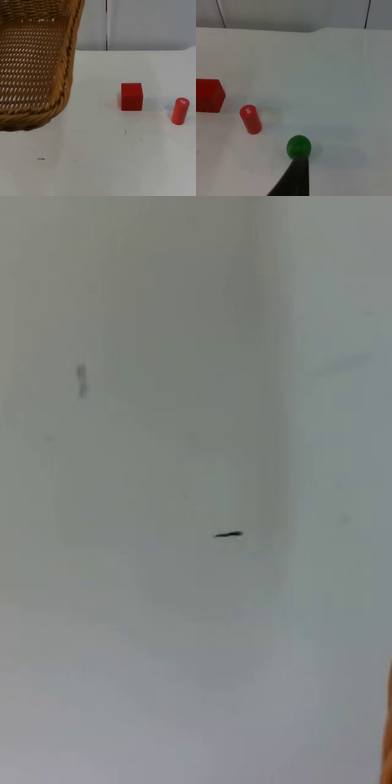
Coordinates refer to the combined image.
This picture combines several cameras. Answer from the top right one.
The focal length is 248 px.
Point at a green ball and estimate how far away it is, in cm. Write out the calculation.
Position in the image: (298, 147)
Edge pixels: (286, 147), (311, 145)
Span in the image = sqrt((311 - 286)^2 + (147 - 145)^2) = 25 px
Actual span ≈ 4.4 cm
Distance from the camera = focal length * actual span / span in the image = 248 * 4.4 / 25 = 43.6 cm
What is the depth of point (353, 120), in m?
0.504
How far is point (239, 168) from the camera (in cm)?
43.6
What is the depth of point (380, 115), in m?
0.514
